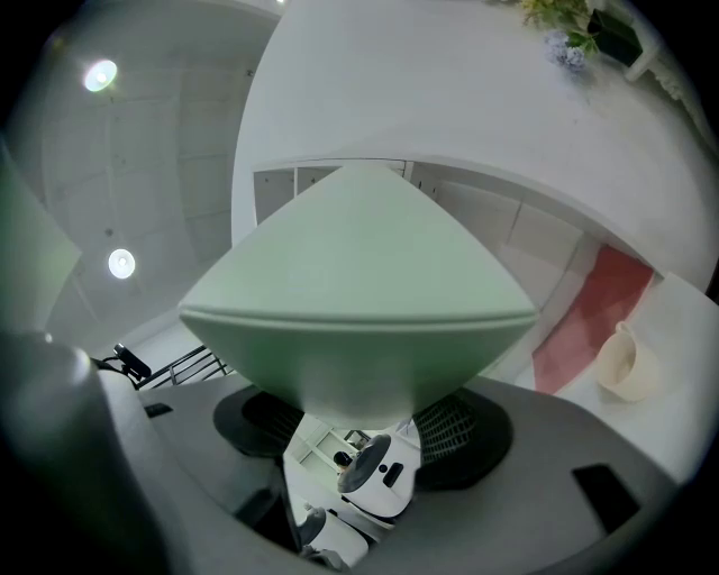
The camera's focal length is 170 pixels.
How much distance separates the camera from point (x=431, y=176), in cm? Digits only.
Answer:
33.7
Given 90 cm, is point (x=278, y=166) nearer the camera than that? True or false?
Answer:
True
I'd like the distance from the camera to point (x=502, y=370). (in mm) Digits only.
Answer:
475
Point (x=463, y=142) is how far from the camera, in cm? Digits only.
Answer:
31.5
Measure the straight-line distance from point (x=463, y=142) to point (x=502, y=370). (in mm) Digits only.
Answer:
731
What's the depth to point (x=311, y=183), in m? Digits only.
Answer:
0.441
